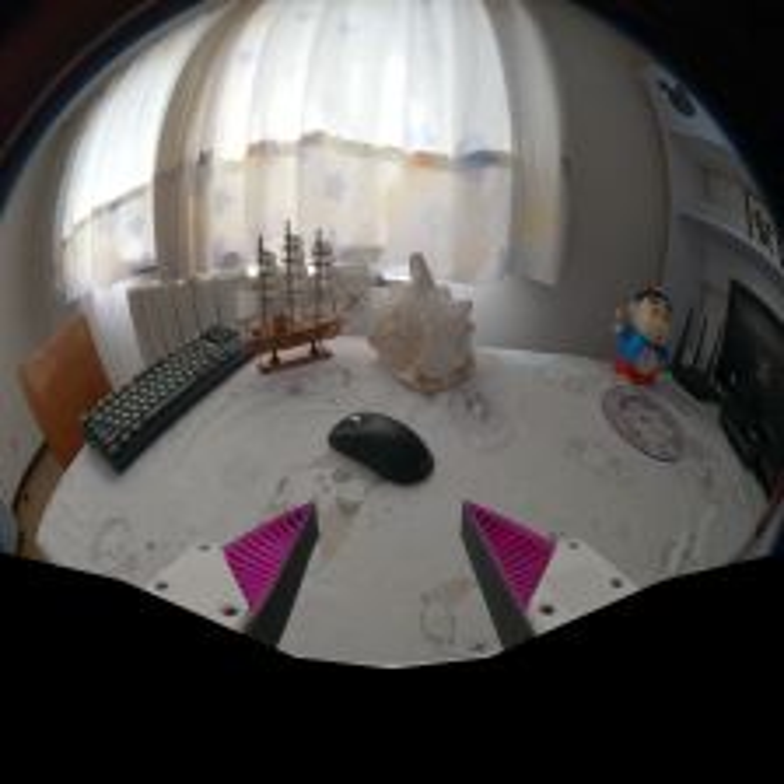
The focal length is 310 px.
> In top-left-origin pixel coordinates, would checking whether the y of the model ship exceeds the y of the black mouse return true?
No
> Which of the black mouse or the model ship leaves more empty space between itself and the top of the image?
The black mouse
